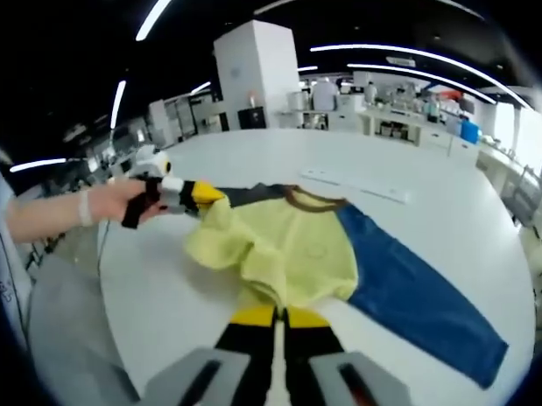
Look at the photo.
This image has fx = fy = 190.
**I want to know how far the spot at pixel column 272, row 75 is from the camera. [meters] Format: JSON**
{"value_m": 2.466}

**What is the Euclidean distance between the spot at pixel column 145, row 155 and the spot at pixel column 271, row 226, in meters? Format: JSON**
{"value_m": 0.272}

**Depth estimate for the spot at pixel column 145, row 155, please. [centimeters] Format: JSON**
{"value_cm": 26.9}

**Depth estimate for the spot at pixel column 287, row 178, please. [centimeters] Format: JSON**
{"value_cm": 50.7}

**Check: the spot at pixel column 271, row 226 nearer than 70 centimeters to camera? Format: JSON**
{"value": true}

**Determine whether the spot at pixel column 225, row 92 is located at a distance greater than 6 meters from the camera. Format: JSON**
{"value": false}

